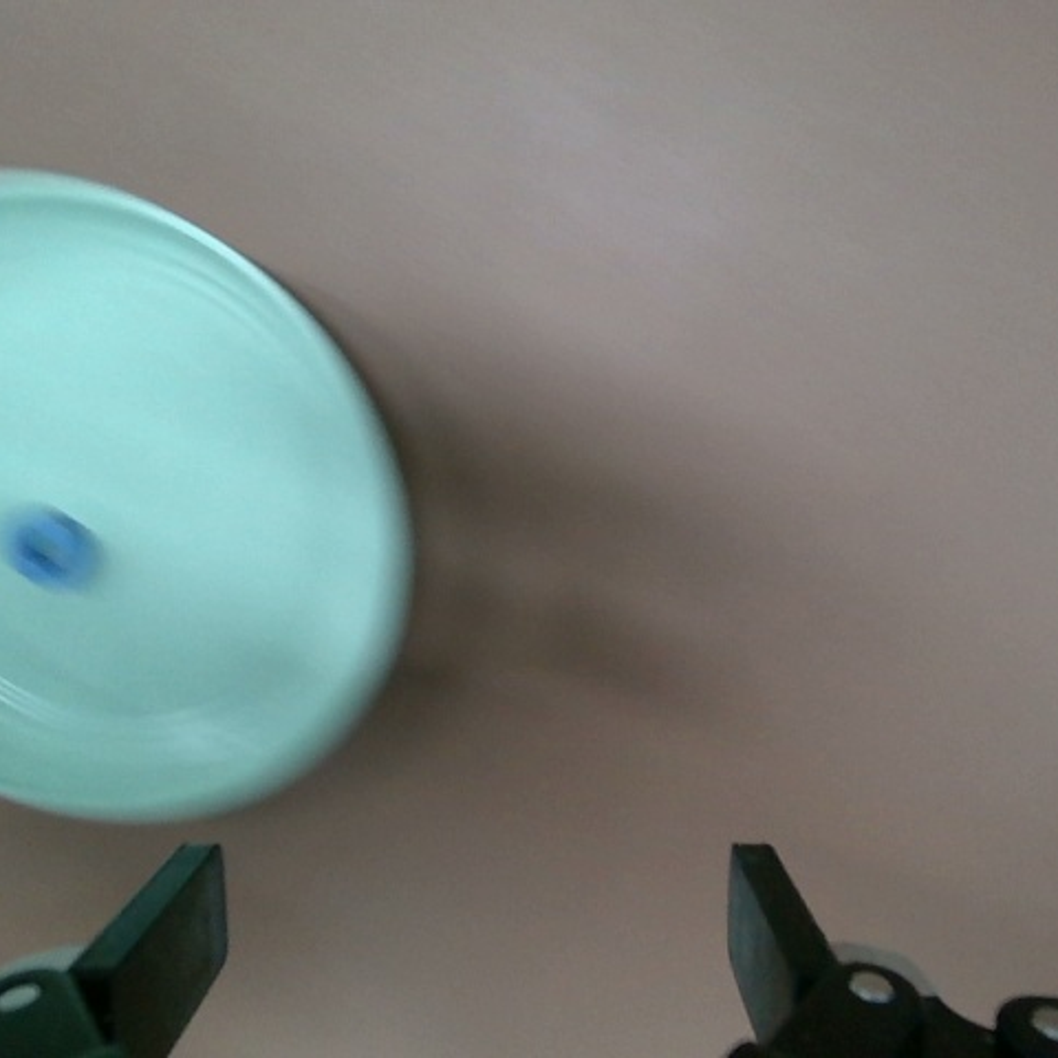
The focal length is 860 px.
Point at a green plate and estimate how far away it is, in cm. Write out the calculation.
Location: (49, 353)
Edge pixels: (116, 190), (116, 818)
Size in the image = 818 - 190 = 628 px
Physical size ≈ 19.8 cm
Depth = focal length × physical size / size in the image = 860 × 19.8 / 628 = 27.1 cm
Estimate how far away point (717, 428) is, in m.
0.268
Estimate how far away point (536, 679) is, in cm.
29.4
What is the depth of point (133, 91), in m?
0.244
